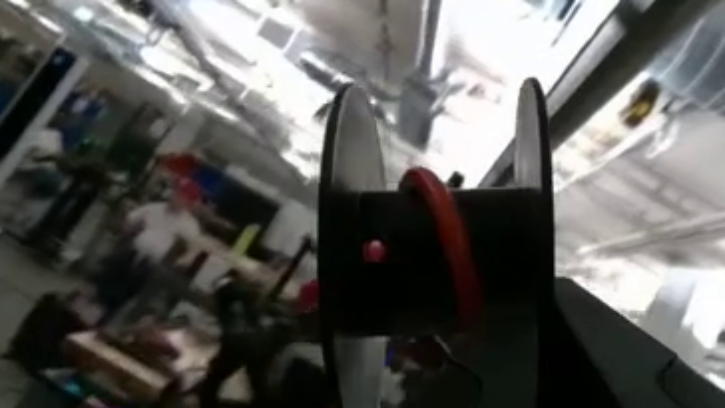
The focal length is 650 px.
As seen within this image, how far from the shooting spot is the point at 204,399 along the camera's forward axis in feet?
7.295

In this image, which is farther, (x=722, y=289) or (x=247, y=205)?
(x=247, y=205)

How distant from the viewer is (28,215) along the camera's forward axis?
5.734m

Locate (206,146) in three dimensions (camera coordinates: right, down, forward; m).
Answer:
(-1.307, -0.499, 5.854)

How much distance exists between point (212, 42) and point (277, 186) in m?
1.410

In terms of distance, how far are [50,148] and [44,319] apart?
2.298 m

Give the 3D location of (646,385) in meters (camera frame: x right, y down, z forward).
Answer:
(0.029, 0.019, 0.063)

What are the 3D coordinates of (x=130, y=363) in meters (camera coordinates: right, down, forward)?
(-0.728, 0.511, 2.225)

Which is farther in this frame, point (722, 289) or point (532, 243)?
point (722, 289)

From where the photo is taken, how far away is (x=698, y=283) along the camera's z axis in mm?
4909

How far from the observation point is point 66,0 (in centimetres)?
582.9

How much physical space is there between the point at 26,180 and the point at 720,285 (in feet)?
18.774

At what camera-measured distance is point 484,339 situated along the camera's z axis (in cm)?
7.9

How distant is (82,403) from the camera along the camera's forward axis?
2.415 metres

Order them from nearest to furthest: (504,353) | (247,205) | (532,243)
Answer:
(504,353) < (532,243) < (247,205)

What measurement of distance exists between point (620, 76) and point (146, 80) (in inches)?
182.60

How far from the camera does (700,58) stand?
250.0 centimetres

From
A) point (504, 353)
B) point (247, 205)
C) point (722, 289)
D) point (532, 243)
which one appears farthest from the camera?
point (247, 205)

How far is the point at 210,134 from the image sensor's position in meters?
5.886

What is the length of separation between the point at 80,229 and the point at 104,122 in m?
0.923

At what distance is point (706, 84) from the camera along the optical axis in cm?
256.0

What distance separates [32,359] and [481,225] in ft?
14.083
